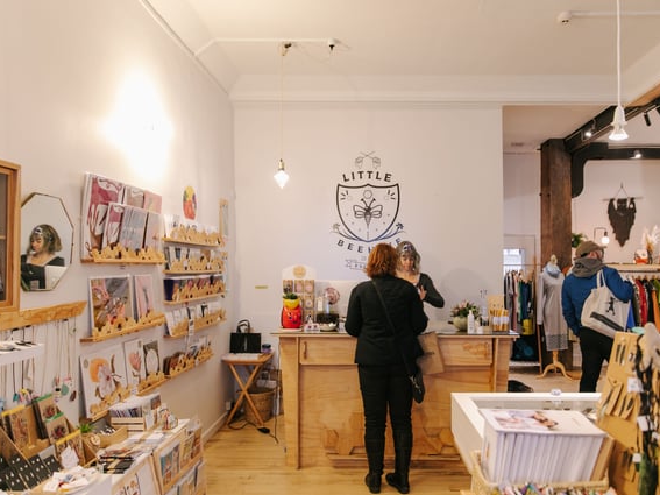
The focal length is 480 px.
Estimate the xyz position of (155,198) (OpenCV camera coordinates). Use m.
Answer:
(-1.16, -0.33, 3.21)

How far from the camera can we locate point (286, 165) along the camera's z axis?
5091 mm

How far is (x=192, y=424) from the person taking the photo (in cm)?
277

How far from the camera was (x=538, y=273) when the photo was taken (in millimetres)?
7305

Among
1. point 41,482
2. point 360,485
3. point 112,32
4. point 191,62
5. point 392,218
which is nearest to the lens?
point 41,482

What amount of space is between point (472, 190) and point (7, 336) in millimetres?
4264

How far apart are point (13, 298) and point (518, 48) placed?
13.9 ft

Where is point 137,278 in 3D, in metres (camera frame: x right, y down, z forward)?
(-1.17, 0.19, 2.95)

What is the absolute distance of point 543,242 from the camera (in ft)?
22.6

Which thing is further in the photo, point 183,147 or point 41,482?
point 183,147

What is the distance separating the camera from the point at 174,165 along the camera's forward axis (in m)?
3.60

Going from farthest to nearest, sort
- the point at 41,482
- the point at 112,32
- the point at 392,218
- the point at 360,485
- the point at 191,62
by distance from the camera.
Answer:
the point at 392,218 → the point at 191,62 → the point at 360,485 → the point at 112,32 → the point at 41,482

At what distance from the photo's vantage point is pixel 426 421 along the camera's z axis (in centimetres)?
353

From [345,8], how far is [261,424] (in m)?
3.63

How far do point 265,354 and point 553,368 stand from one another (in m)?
4.23

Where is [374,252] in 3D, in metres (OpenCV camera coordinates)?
(0.30, 0.03, 3.27)

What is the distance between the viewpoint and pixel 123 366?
9.15ft

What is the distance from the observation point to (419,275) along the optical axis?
4.56m

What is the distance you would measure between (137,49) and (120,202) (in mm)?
1044

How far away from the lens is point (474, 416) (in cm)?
168

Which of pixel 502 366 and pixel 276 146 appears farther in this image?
pixel 276 146

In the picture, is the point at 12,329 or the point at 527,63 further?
the point at 527,63

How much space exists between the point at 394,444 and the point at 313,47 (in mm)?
3351
